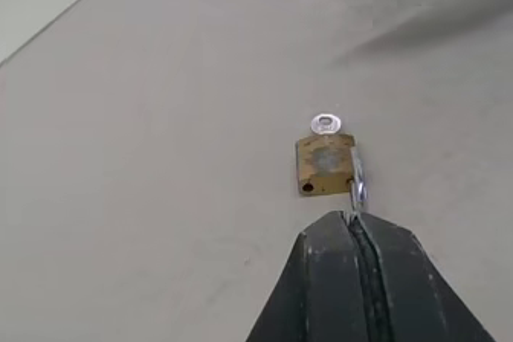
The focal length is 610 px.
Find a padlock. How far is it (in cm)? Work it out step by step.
Pixel: (325, 162)
Edges: (296, 165), (357, 157)
Span in pixels = √((357 - 296)² + (165 - 157)²) = 62 px
True span ≈ 2.2 cm
Distance from the camera = focal length · true span / span in pixels = 610 · 2.2 / 62 = 21.6 cm
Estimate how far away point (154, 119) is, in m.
0.255
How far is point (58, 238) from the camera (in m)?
0.213
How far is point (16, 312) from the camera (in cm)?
19.3
